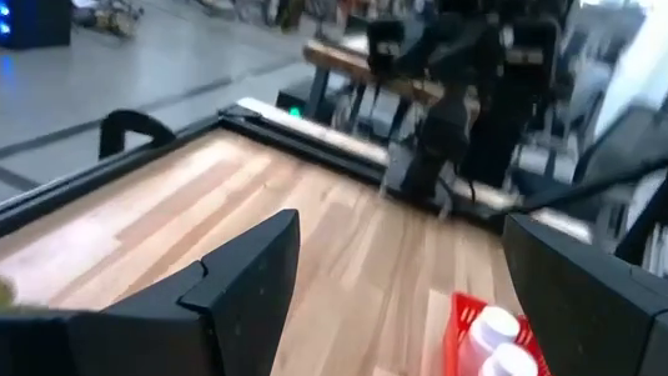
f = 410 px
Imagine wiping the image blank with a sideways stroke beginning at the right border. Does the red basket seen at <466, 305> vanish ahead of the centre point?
yes
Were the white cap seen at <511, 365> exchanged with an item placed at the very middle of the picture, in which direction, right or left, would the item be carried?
right
